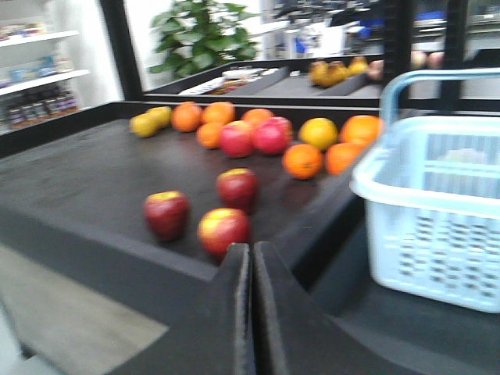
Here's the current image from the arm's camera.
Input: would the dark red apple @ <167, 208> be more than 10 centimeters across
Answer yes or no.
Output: no
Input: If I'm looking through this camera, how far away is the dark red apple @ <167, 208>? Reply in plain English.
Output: 62.5 centimeters or so.
